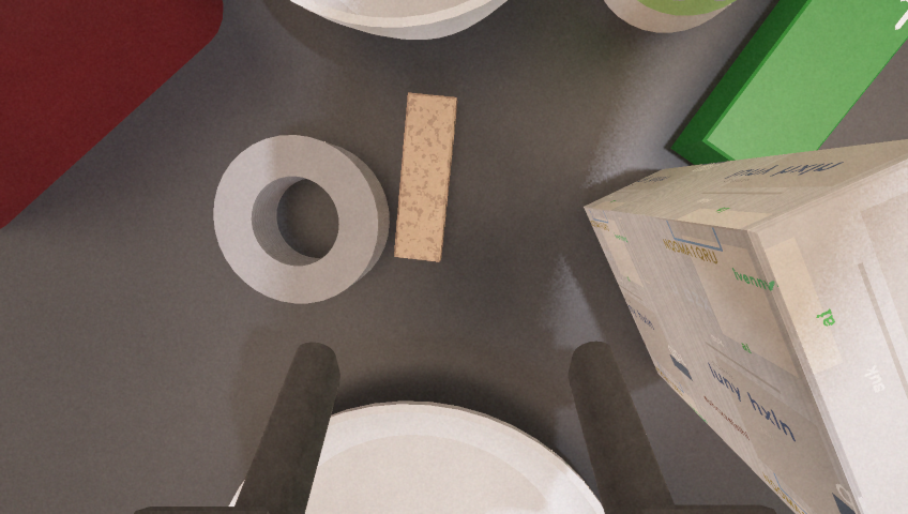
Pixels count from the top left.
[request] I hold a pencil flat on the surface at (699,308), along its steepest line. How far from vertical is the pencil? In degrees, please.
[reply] 0
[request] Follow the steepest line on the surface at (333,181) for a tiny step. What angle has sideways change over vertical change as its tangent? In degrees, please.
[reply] 90
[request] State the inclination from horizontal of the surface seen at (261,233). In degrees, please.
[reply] 90
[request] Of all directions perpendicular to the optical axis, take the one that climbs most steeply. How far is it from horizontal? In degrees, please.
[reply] 9
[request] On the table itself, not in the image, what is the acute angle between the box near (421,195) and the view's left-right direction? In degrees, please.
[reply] 84
